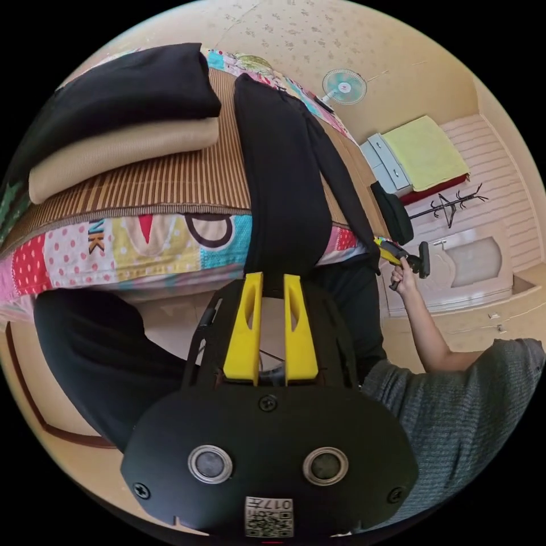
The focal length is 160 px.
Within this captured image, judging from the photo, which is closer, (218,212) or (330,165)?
(218,212)

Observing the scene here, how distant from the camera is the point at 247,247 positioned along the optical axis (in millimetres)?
265

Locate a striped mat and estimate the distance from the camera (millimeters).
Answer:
[170,176], 184 millimeters

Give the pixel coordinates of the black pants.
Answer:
[281,187]

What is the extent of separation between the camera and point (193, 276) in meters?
0.241

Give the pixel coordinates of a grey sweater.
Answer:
(472, 387)

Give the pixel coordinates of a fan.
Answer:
(344, 85)

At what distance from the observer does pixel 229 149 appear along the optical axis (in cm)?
25.7

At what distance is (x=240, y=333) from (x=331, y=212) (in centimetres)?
42.7

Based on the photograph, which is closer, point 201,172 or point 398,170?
point 201,172

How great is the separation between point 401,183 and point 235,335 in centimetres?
226.6

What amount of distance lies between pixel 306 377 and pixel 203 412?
4.3 cm

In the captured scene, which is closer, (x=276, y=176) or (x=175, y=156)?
(x=175, y=156)

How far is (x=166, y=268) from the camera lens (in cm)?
20.2

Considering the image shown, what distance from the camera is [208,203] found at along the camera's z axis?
0.212 metres

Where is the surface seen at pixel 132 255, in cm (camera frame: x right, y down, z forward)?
(-18.7, -3.1, 16.0)

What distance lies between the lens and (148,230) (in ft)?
0.549

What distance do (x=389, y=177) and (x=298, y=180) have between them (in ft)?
6.572

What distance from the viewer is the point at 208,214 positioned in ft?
0.700

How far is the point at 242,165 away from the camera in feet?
0.869

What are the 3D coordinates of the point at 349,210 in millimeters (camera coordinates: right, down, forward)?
(225, -207, 429)
